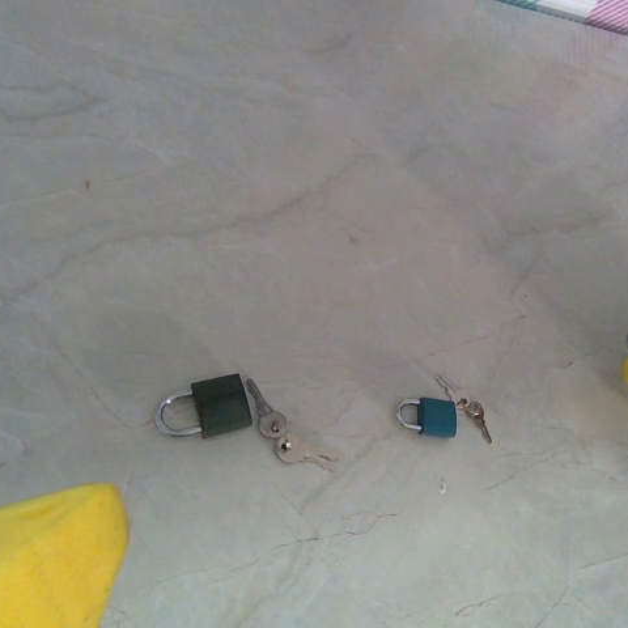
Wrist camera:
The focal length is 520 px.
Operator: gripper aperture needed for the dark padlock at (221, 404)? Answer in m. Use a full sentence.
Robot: The width across the dark padlock at (221, 404) works out to 0.031 m.
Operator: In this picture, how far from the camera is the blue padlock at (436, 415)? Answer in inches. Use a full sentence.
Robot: From the lens, the blue padlock at (436, 415) is about 13.3 in away.
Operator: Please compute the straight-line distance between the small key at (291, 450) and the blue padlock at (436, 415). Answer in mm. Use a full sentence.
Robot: The 3D distance between the small key at (291, 450) and the blue padlock at (436, 415) comes to 97 mm.
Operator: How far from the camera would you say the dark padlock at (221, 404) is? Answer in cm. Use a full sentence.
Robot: The range from the camera to the dark padlock at (221, 404) is 28.9 cm.
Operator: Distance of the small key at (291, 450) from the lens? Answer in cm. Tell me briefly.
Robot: The depth of the small key at (291, 450) is 30.4 cm.
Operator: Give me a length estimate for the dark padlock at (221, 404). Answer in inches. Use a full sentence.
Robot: The length of the dark padlock at (221, 404) is about 2.0 in.
